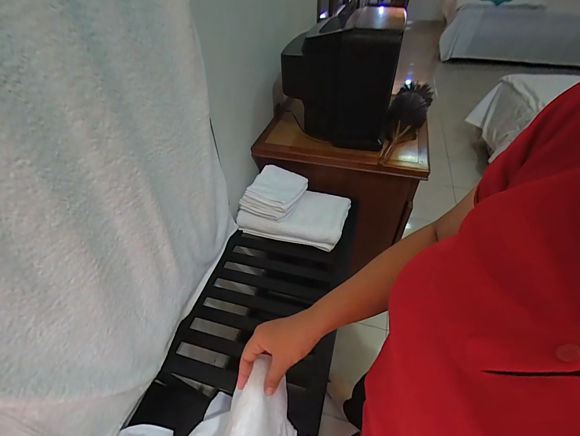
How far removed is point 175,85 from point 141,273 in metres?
0.350

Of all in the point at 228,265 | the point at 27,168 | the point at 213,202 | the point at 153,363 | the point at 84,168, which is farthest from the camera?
the point at 228,265

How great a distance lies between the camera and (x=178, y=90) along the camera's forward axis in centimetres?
54.5

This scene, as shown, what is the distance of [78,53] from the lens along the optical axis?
13.21 inches

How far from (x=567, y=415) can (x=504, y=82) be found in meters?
2.679

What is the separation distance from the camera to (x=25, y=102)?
0.983 ft

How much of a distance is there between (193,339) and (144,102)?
0.542m

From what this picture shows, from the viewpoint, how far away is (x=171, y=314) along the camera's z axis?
62.7cm

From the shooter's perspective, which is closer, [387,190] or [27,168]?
[27,168]

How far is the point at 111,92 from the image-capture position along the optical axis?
396mm

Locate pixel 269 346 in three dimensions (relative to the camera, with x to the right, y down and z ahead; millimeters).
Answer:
(-28, 178, 397)

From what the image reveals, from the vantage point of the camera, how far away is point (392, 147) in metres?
0.981

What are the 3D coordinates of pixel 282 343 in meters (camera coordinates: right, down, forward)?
(-0.010, 0.170, 0.391)

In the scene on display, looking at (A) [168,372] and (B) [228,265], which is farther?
(B) [228,265]

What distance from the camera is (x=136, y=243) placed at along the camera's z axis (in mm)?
489

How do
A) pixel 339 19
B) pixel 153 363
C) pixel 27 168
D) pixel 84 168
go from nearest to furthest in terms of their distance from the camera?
1. pixel 27 168
2. pixel 84 168
3. pixel 153 363
4. pixel 339 19

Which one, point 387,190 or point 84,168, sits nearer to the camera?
point 84,168

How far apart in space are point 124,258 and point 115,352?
169 mm

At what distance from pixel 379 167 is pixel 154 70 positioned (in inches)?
27.16

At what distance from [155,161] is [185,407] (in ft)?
1.789

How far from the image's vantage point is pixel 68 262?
37.4 cm

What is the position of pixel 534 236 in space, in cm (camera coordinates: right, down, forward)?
(15.9, 1.2, 18.8)

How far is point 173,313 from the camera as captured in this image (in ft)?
2.086
